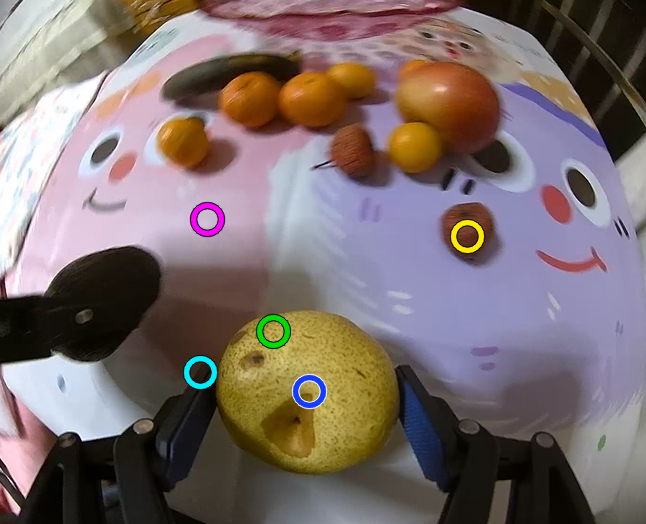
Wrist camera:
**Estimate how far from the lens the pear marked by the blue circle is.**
around 8.4 cm

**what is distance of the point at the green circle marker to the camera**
around 9.6 cm

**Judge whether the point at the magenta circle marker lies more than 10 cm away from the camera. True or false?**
true

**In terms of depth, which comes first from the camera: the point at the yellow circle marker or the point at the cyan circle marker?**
the point at the cyan circle marker

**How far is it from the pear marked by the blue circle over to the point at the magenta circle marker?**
around 14.6 cm

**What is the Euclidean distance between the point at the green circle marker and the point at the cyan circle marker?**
around 3.5 cm

